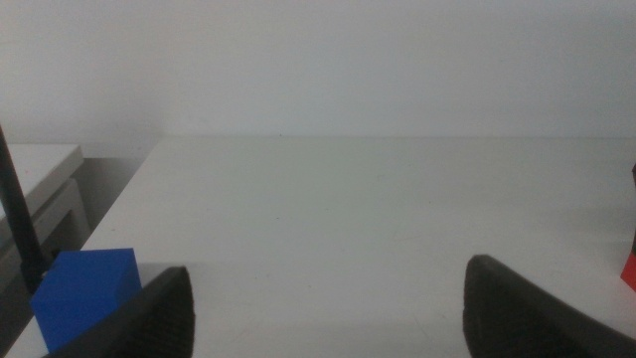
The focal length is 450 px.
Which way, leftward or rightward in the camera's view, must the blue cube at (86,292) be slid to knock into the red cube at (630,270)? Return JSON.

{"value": "rightward"}

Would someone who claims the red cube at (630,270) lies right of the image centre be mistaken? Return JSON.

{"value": "no"}

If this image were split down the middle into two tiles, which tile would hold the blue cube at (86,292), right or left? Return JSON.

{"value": "left"}

